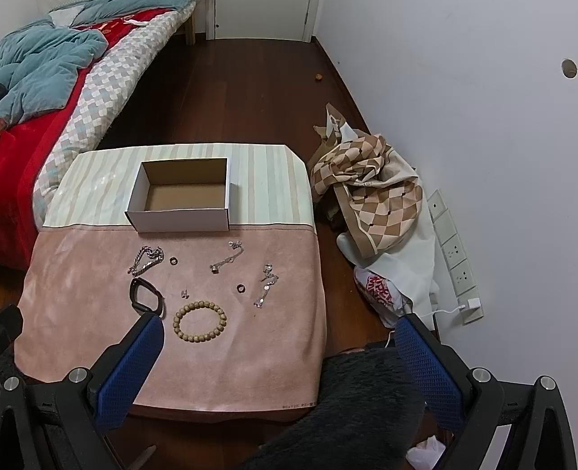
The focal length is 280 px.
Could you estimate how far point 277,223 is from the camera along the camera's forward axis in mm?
512

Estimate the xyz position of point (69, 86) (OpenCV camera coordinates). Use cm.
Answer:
(-69.8, -48.2, 57.8)

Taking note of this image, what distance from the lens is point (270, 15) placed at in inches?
70.19

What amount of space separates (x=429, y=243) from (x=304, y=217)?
539mm

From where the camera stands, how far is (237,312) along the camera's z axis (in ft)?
1.38

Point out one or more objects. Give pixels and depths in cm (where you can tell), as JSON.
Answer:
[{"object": "silver chain", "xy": [146, 259]}, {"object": "black band", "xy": [145, 295]}, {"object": "cloth-covered table", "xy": [78, 290], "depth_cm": 38.4}, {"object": "wall sockets", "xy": [456, 254], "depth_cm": 74.2}, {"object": "wooden bead bracelet", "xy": [199, 320]}]

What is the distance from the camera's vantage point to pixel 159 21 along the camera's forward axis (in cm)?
103.5

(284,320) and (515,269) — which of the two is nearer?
(284,320)

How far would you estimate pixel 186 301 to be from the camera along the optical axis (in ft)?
1.36

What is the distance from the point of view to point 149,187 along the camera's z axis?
20.09 inches

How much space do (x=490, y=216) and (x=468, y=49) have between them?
1.631ft

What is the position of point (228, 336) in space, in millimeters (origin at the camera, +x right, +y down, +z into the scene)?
(-92, 156, 398)

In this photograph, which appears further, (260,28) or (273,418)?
(260,28)

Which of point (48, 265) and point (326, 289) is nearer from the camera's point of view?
point (48, 265)

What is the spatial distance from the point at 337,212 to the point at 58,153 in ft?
2.89

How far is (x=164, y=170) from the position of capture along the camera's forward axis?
0.49m

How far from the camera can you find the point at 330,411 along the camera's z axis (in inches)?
11.41

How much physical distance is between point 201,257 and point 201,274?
0.100 ft
